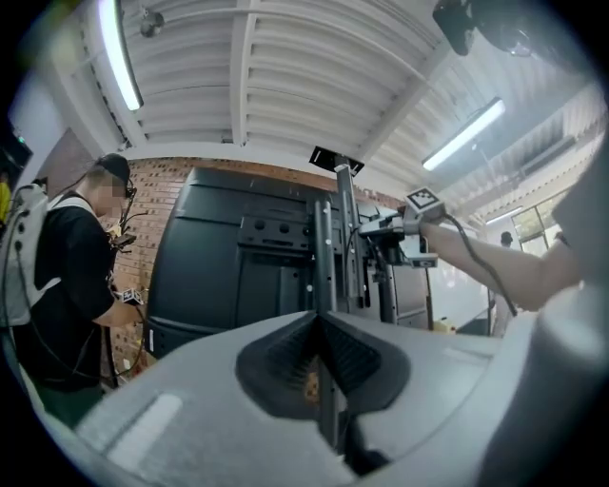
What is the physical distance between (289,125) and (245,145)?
560mm

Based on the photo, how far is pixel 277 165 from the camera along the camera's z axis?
54.09 inches

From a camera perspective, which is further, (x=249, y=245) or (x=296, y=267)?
(x=296, y=267)

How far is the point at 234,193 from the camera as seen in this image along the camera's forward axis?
1.510 feet

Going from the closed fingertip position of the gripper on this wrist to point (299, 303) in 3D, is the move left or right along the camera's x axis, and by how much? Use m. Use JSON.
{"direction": "left", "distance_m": 0.034}

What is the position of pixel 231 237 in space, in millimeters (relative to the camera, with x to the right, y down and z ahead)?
(-233, -13, 402)

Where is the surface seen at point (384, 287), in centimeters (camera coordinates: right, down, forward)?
(22.4, 13.7, 38.3)

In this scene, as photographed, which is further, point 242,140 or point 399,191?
point 399,191

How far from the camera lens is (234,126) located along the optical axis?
109.7cm

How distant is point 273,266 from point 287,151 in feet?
5.226

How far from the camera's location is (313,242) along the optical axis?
39.2 centimetres

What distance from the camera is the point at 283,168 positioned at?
4.528 feet

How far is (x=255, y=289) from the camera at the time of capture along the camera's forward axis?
0.371 m

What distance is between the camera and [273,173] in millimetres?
1319

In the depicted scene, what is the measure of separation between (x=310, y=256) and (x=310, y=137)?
162.5cm

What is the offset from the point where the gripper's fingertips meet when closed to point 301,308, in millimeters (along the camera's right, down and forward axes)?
(-29, 132, 263)

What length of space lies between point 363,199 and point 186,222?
5.301 ft

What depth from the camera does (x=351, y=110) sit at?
111.7 cm

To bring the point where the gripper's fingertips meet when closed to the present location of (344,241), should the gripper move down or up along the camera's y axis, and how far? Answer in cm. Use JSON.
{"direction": "up", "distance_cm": 5.5}

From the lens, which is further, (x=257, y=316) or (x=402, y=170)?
(x=402, y=170)

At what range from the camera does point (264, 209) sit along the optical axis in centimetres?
38.1

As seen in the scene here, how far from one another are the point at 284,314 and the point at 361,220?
19.31 inches

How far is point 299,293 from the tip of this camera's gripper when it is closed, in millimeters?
293

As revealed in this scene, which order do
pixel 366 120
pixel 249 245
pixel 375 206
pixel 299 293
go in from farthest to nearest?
pixel 366 120, pixel 375 206, pixel 299 293, pixel 249 245

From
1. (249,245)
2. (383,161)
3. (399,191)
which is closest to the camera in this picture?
(249,245)

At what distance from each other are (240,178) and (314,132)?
1.358 meters

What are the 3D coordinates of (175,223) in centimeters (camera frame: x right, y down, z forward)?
(-41.9, -5.8, 35.4)
